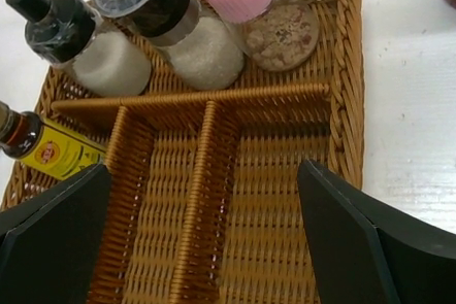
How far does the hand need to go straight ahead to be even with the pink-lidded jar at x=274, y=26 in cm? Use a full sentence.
The approach depth from the fingertips to the pink-lidded jar at x=274, y=26 is about 15.5 centimeters.
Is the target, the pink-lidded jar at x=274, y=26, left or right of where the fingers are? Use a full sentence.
For alignment with the pink-lidded jar at x=274, y=26, the direction of travel is right.
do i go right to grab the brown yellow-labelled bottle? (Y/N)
N
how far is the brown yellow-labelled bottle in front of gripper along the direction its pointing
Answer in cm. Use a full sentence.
Along where the gripper points, the separation between its tips and the brown yellow-labelled bottle is 9.6 centimeters.
